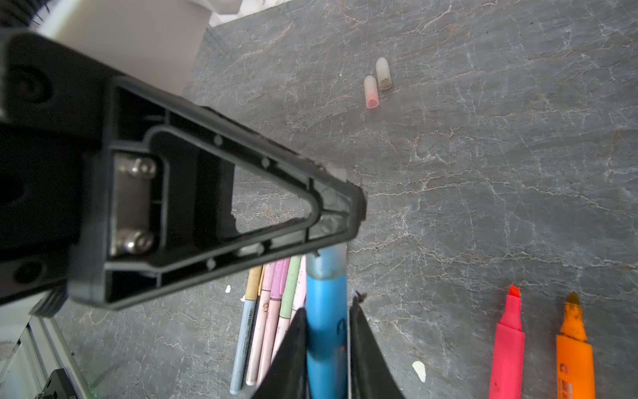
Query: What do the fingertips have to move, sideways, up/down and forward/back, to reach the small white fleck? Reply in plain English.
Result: Approximately 7.1 cm to the right, 10.1 cm down and 3.4 cm forward.
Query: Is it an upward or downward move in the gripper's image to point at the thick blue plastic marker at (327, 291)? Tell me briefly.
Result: Move the hand up.
